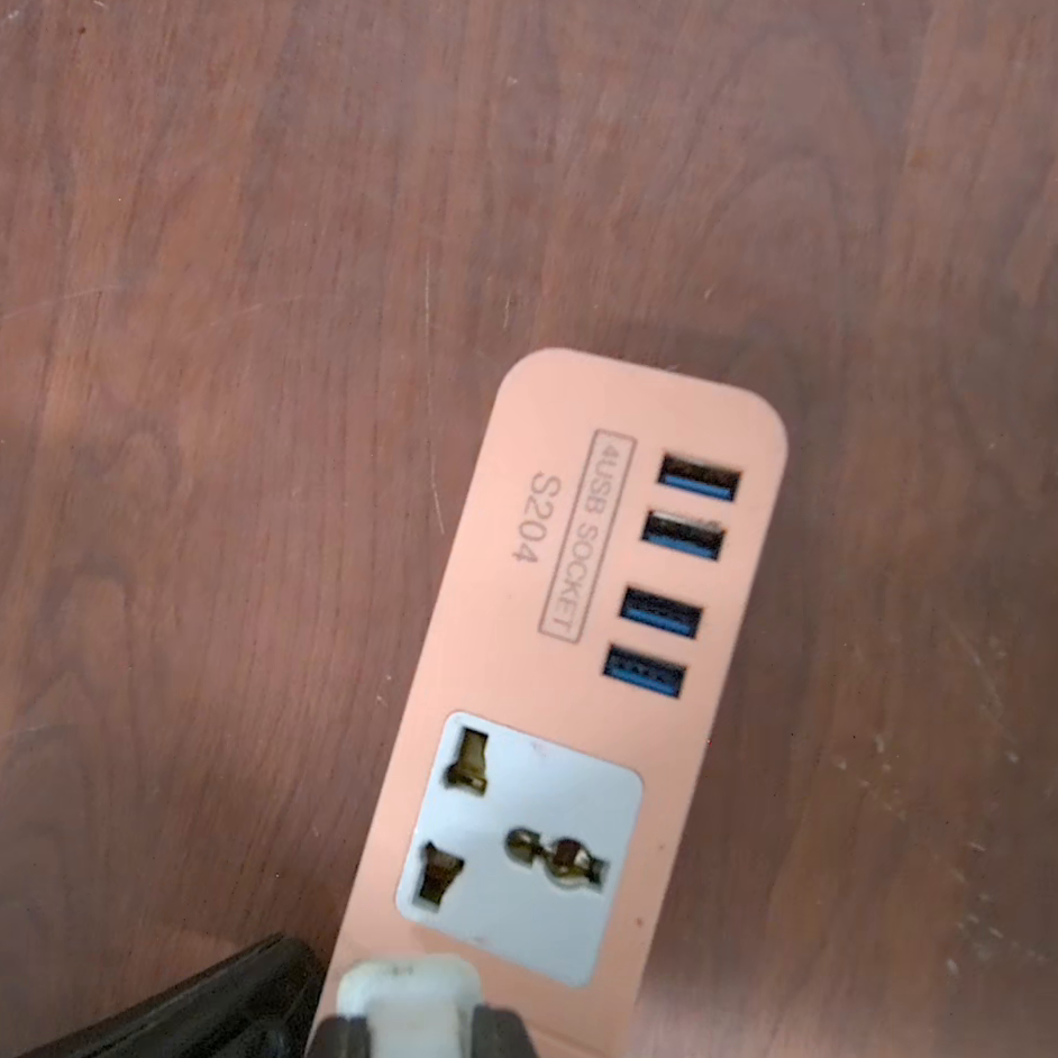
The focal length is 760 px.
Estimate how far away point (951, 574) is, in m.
0.14
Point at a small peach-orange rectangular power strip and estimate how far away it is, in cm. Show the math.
Position in the image: (629, 467)
Opposite edges: (410, 693), (698, 773)
Apparent span = sqrt((698 - 410)^2 + (773 - 693)^2) = 299 px
Actual span: about 4.6 cm
Depth = focal length * actual span / apparent span = 760 * 4.6 / 299 = 11.7 cm
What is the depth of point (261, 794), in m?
0.17
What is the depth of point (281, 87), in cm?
18.7
